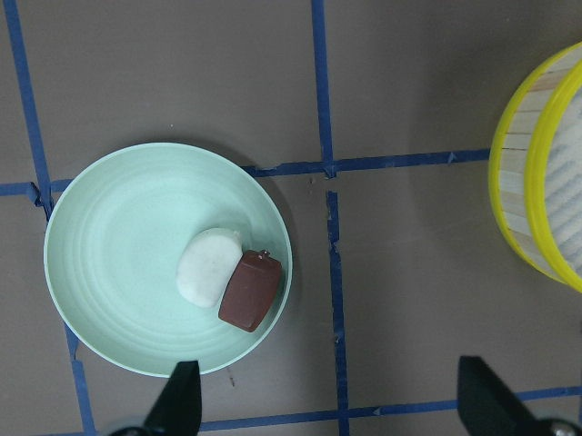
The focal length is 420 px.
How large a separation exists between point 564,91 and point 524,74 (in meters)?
0.063

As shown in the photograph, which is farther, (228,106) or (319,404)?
(319,404)

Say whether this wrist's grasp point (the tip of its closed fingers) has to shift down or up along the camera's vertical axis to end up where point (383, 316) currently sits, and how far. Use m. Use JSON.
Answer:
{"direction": "down", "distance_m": 0.032}

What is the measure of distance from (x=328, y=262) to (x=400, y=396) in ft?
0.501

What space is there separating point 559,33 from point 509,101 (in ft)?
0.220

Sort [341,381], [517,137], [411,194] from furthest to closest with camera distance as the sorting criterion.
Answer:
[341,381] > [411,194] > [517,137]

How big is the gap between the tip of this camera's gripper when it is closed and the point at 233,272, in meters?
0.194

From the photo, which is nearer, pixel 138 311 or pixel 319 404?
pixel 138 311

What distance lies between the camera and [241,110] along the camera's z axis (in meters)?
0.348

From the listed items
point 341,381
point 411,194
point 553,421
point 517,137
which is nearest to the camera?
point 553,421

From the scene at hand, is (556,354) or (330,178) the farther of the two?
(556,354)

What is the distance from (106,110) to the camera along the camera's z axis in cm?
34.3

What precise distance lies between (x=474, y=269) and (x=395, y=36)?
215mm

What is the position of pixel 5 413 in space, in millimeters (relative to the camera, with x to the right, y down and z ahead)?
(-268, 181, 390)

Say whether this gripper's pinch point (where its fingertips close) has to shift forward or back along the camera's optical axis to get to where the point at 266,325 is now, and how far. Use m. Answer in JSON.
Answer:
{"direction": "forward", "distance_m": 0.199}

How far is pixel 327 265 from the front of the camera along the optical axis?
37.7cm

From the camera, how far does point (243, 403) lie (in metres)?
0.400

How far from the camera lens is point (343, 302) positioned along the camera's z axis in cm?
38.5

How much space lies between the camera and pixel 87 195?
0.341 meters

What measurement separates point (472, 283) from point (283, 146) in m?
0.213

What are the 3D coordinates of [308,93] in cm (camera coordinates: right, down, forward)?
(1.3, -10.5, 34.8)

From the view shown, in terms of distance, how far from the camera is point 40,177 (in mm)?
351

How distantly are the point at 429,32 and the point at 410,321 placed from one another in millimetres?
252

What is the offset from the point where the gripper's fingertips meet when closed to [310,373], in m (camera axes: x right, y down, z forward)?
(0.004, 0.088, 0.237)

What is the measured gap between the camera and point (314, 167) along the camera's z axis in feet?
1.182

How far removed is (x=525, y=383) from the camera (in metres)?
0.409

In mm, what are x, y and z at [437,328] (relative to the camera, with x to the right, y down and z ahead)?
(135, 102, 394)
